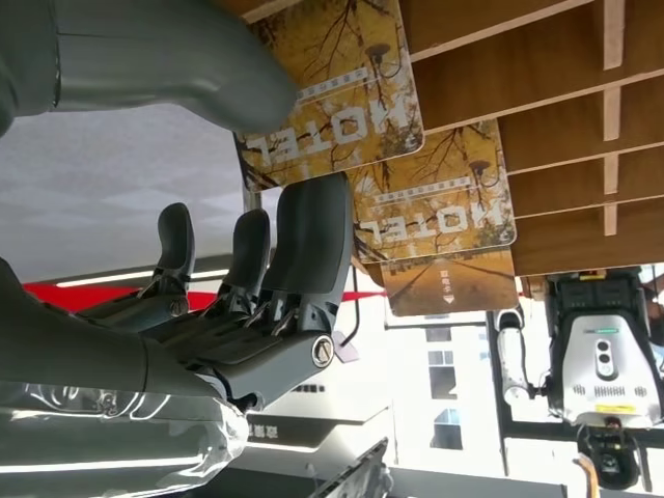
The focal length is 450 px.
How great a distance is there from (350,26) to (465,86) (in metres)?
0.04

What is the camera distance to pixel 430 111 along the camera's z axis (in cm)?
13.3

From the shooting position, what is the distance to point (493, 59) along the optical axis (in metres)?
0.13

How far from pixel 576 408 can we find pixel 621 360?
236mm

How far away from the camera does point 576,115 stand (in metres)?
0.14

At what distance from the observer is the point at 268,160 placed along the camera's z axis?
132 mm

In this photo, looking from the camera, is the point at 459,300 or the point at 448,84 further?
the point at 459,300

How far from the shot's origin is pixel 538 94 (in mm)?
123

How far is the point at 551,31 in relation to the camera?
4.81 inches

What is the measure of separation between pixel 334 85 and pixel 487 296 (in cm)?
12.0

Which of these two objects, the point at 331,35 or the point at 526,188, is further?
the point at 526,188

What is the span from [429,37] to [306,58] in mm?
32

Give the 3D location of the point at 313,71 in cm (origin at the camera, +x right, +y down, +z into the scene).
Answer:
(-0.5, -4.8, 12.1)

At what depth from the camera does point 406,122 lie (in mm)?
116

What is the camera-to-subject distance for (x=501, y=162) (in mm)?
147

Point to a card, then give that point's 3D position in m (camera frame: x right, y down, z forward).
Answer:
(343, 93), at (0.003, -0.041, 0.120)

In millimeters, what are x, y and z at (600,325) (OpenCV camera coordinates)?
(982, 282, 1716)
